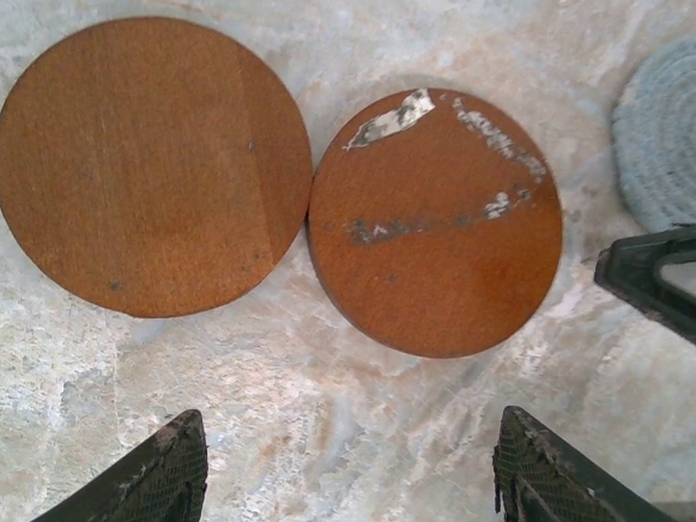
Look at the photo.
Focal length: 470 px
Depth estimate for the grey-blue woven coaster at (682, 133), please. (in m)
0.225
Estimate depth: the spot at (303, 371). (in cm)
18.3
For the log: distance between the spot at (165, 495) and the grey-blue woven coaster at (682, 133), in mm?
262
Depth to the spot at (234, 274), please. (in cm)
17.0
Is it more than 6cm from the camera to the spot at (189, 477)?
yes
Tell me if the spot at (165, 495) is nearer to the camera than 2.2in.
no
